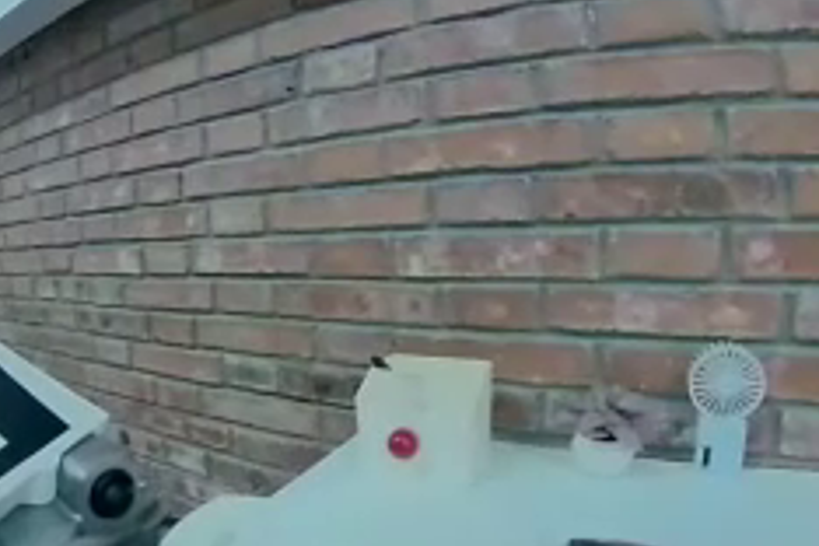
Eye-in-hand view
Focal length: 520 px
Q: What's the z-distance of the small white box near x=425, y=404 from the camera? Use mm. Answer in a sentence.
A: Measured from the camera, the small white box near x=425, y=404 is 493 millimeters away.
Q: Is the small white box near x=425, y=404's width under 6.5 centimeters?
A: No.
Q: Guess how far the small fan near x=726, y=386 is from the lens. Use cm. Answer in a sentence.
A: The distance from the camera to the small fan near x=726, y=386 is 42.4 centimeters.
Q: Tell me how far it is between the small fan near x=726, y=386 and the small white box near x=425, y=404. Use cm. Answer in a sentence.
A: The estimated distance from the small white box near x=425, y=404 to the small fan near x=726, y=386 is 28.5 centimeters.
